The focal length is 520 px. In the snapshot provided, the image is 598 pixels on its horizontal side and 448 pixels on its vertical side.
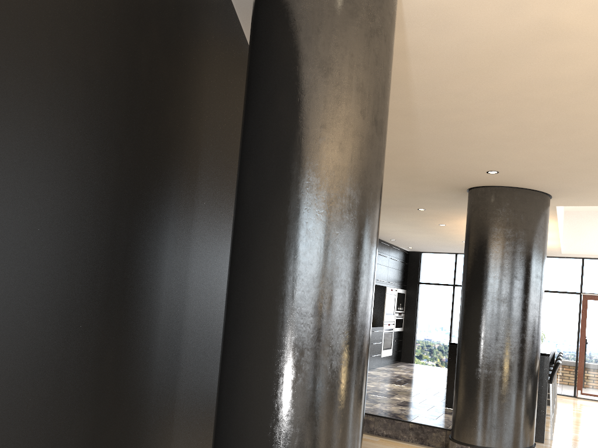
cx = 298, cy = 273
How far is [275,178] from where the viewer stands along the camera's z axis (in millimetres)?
1719

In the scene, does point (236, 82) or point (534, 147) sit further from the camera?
point (534, 147)

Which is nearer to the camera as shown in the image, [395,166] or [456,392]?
[395,166]

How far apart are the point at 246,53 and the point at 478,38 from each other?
1.09 meters

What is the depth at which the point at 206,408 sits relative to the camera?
7.65 feet

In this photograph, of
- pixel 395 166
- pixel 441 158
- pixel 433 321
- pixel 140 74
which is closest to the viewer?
pixel 140 74

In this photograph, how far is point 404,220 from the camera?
24.6 feet

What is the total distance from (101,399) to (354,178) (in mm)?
1032

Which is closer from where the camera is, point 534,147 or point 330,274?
point 330,274

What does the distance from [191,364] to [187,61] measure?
1124 millimetres

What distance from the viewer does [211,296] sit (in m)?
2.27

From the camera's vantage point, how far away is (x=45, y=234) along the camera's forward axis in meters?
1.01

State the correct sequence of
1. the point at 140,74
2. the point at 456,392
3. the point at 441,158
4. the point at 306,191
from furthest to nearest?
the point at 456,392, the point at 441,158, the point at 306,191, the point at 140,74

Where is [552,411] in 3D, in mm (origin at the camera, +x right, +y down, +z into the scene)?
(3144, 1718, 6402)

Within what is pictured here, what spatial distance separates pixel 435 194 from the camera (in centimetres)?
563

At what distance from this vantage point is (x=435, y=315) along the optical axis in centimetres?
1142

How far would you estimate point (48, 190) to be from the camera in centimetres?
100

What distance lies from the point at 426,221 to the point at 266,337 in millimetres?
6199

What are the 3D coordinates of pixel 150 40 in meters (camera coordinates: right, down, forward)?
(-0.41, -0.64, 1.41)

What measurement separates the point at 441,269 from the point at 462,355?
6614mm

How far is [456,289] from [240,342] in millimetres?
10191

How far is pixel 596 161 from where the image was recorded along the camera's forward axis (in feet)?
13.0

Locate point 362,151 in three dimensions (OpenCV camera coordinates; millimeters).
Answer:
(218, -415, 1759)
